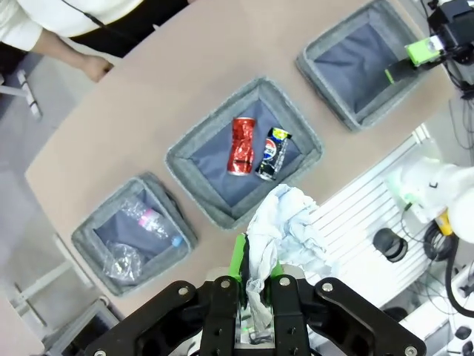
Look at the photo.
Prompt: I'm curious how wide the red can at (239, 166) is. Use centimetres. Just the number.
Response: 4.4

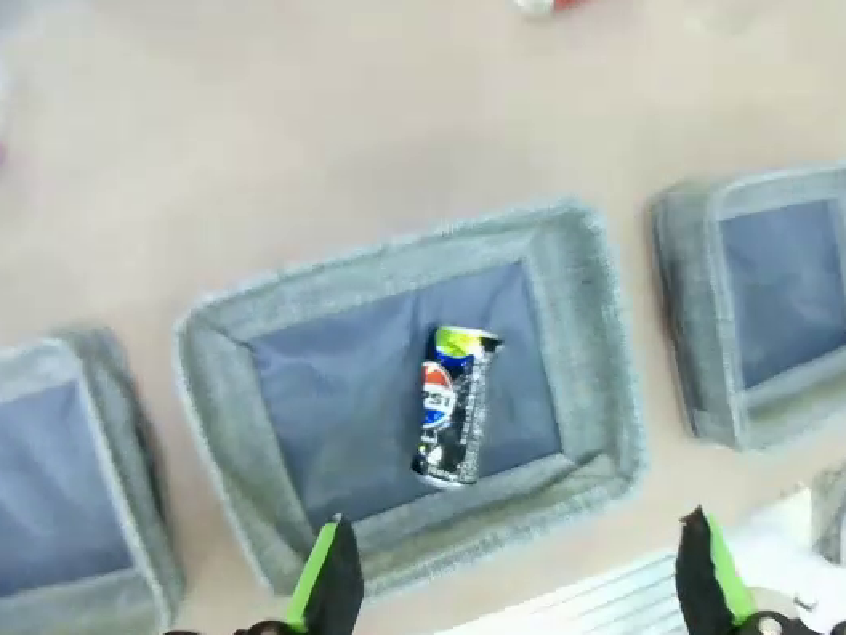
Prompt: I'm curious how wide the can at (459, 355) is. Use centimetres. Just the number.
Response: 4.3

